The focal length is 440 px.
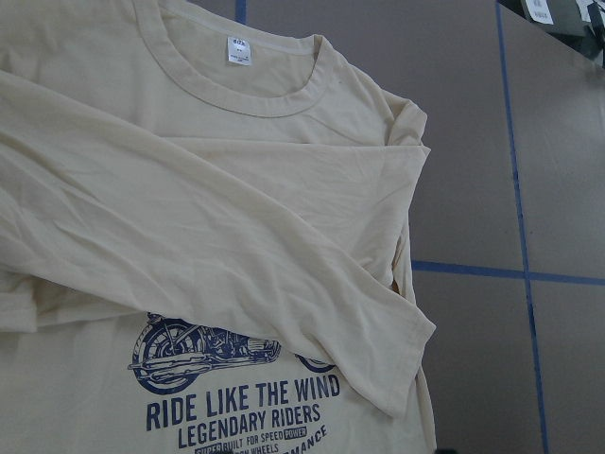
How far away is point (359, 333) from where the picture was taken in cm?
37.9

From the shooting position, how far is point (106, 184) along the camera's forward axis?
0.298 meters

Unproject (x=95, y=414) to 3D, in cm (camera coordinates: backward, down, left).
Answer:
(-27.1, 11.4, 12.9)

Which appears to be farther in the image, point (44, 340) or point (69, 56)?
point (69, 56)

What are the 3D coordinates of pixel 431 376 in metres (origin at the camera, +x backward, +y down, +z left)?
(-0.432, 0.145, -0.126)

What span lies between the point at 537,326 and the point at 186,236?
0.450 m

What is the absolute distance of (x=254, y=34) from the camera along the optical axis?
393 mm

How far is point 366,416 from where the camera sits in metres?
0.379

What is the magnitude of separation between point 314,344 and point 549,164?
1.584 ft

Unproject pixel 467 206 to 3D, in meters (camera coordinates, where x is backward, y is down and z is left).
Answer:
(-0.512, -0.027, -0.191)

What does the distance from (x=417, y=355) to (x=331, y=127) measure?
9.06 inches

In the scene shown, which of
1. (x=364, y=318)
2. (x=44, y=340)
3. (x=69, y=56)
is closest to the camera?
(x=44, y=340)

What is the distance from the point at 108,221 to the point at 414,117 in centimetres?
31.3

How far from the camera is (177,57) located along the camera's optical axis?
1.135 feet

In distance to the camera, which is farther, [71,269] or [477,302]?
[477,302]

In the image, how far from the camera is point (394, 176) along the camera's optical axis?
0.430m

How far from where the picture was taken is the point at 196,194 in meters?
0.331

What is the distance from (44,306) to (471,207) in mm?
440

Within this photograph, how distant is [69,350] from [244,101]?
0.230 metres

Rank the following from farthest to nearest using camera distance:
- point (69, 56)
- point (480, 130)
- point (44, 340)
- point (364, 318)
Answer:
point (480, 130) → point (364, 318) → point (69, 56) → point (44, 340)

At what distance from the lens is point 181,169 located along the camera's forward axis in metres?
0.328

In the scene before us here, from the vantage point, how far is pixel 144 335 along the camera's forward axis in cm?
29.7
